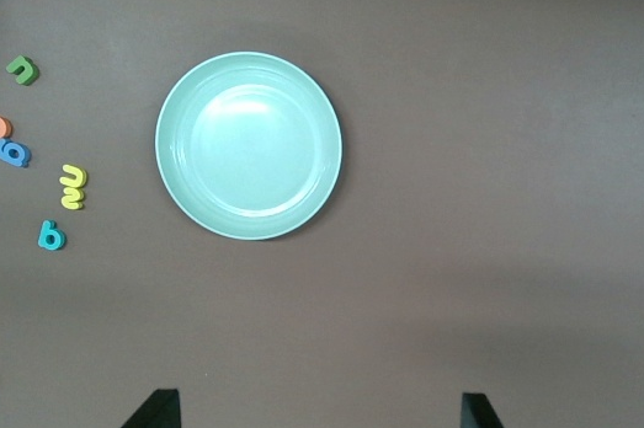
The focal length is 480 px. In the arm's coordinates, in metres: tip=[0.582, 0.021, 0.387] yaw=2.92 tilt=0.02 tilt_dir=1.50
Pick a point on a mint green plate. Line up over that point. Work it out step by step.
Mint green plate: at (248, 128)
Spot straight below the gripper: (343, 236)
Gap right in the image ~ -0.103 m
Gap up in the image ~ 0.122 m
Image right, in the arm's axes = (cos(yaw), sin(yaw)) = (cos(2.92), sin(2.92)) = (-0.976, 0.220)
Image up, in the arm's axes = (-sin(yaw), cos(yaw)) = (-0.220, -0.976)
Move = gap right * image right + gap up * image up = -0.103 * (-0.976, 0.220) + 0.122 * (-0.220, -0.976) = (0.074, -0.142) m
New position = tip + move = (0.582, 0.021) + (0.074, -0.142) = (0.656, -0.121) m
Distance to move = sqrt(0.074**2 + (-0.142)**2) = 0.160 m
Already lined up (within 0.02 m)? 0.160 >= 0.02, so no
